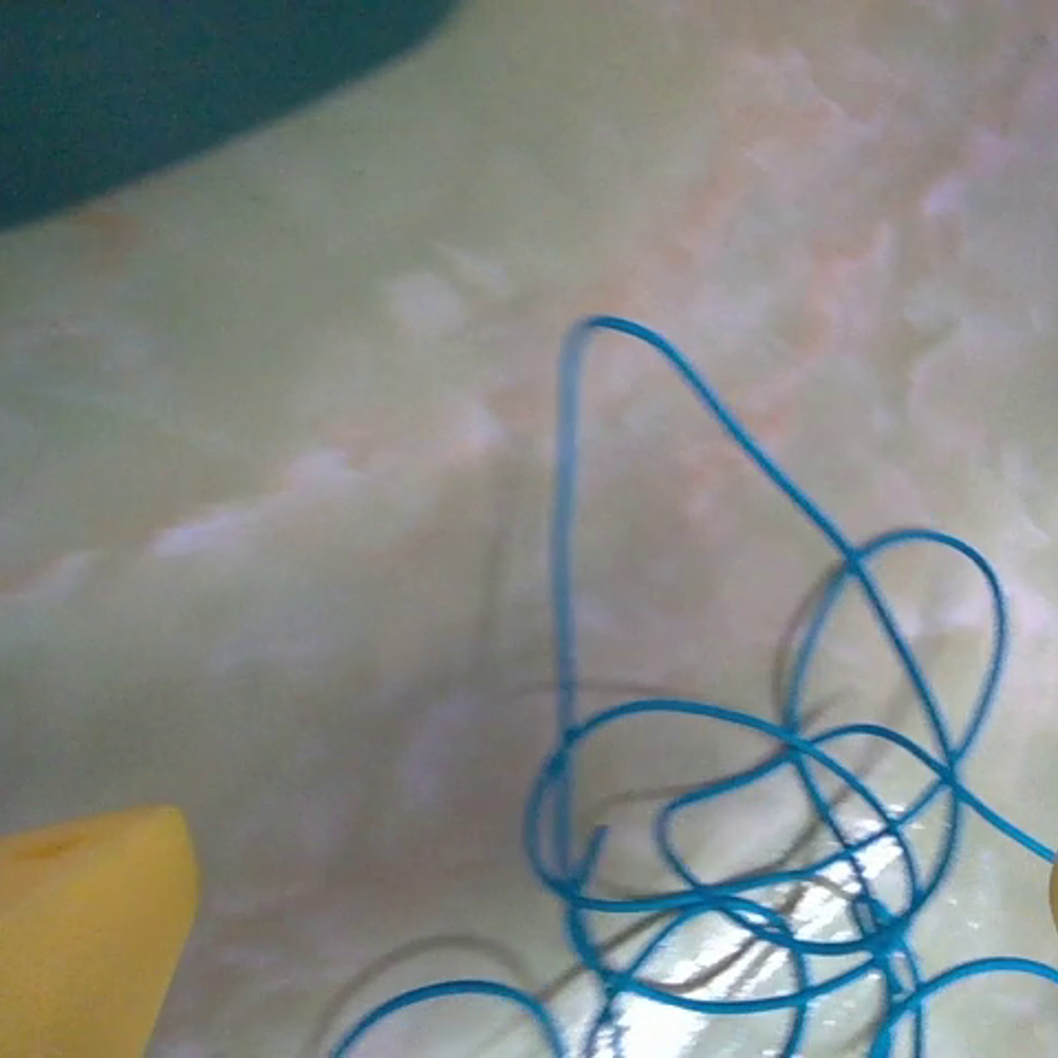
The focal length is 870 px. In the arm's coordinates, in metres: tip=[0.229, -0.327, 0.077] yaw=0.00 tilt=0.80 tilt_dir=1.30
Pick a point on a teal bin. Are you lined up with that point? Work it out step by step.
Teal bin: pixel (47, 104)
Spot straight below the gripper: (532, 782)
Offset right in the picture ≈ -0.083 m
Offset up in the picture ≈ 0.098 m
Picture right, in the arm's axes = (cos(yaw), sin(yaw)) = (cos(0.00), sin(0.00)) = (1.000, 0.000)
Picture up, in the arm's axes = (-sin(yaw), cos(yaw)) = (0.000, 1.000)
Move = offset right × picture right + offset up × picture up = -0.083 × (1.000, 0.000) + 0.098 × (0.000, 1.000) = (-0.083, 0.098) m
New position = tip + move = (0.229, -0.327) + (-0.083, 0.098) = (0.146, -0.229) m
Distance to move = √((-0.083)² + 0.098²) = 0.128 m
Lined up (within 0.02 m)? 0.128 ≥ 0.02, so no
